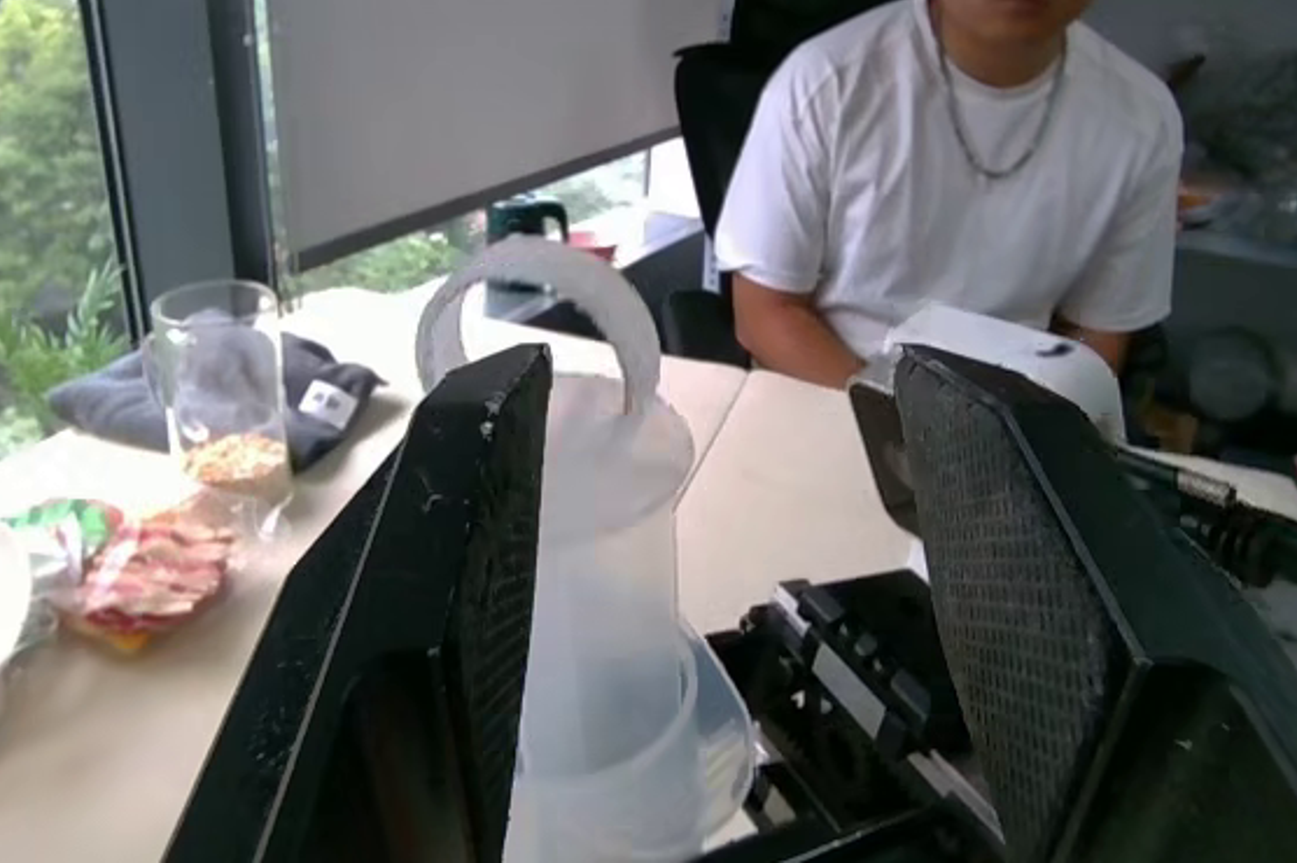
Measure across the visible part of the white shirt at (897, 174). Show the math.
Physical span ~ 45.1 cm
Opposite edges: (741, 163), (1173, 194)
Span in the image = sqrt((1173 - 741)**2 + (194 - 163)**2) = 433 px
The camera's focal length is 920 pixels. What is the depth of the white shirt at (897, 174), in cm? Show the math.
Distance from the camera = focal length * physical span / span in the image = 920 * 45.1 / 433 = 95.8 cm
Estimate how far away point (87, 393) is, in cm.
56.8
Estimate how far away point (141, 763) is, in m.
0.357
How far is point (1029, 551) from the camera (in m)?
0.070
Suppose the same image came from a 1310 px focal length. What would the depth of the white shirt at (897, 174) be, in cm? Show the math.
Distance from the camera = focal length * physical span / span in the image = 1310 * 45.1 / 433 = 136.4 cm
